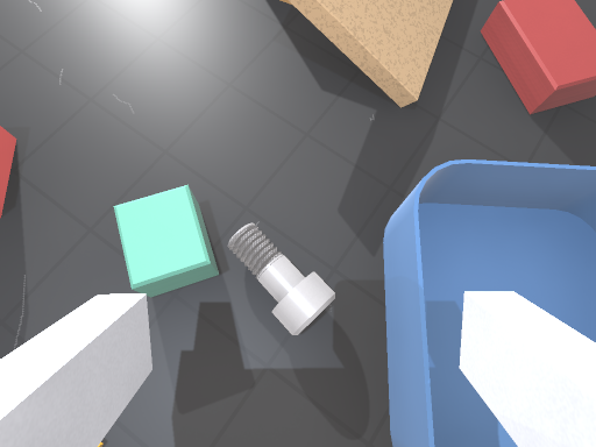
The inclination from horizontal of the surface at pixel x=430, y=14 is 32°.
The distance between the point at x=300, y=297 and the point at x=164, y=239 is 2 inches.
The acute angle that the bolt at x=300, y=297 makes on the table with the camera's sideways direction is 47°.
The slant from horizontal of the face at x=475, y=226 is 0°.
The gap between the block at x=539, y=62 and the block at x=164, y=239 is 7 inches.
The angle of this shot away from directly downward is 19°.
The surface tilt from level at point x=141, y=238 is 0°.
